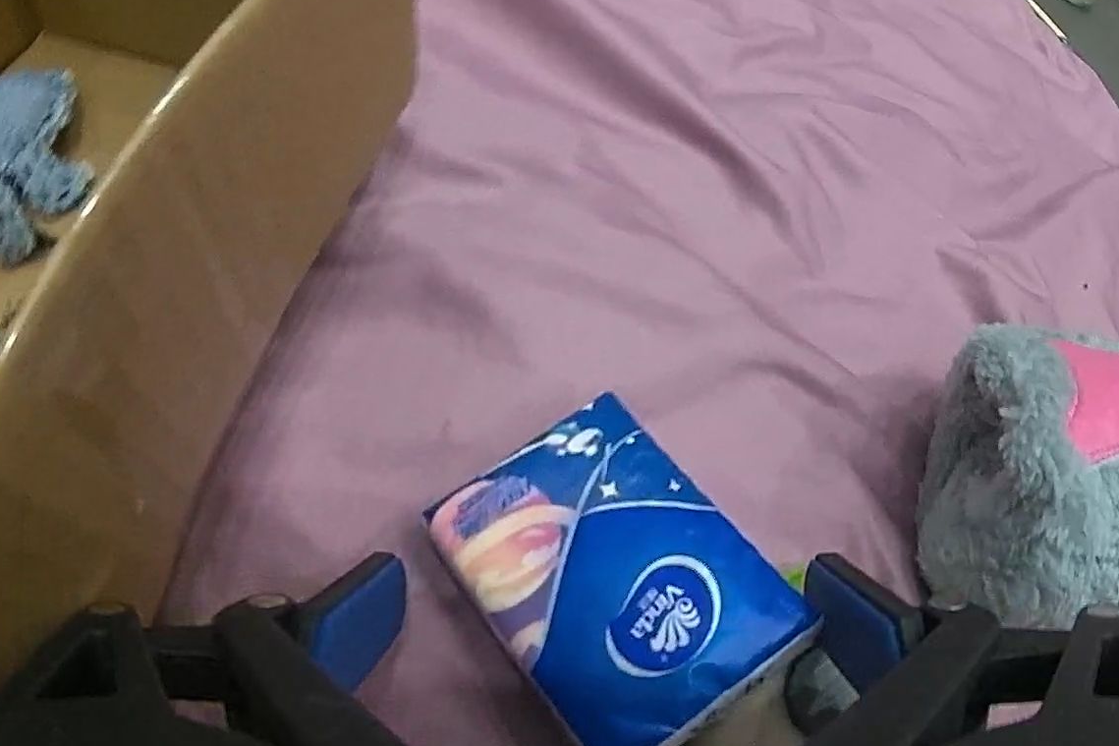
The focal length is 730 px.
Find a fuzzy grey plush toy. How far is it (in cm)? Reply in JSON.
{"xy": [1059, 460], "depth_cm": 13.6}
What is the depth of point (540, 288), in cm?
19.2
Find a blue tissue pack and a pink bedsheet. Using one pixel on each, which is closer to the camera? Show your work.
Blue tissue pack: pixel (640, 610), depth ≈ 13.2 cm
Pink bedsheet: pixel (726, 149), depth ≈ 23.1 cm
Comparison: 13.2 < 23.1
Answer: blue tissue pack
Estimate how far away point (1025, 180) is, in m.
0.288
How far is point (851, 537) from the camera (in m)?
0.185
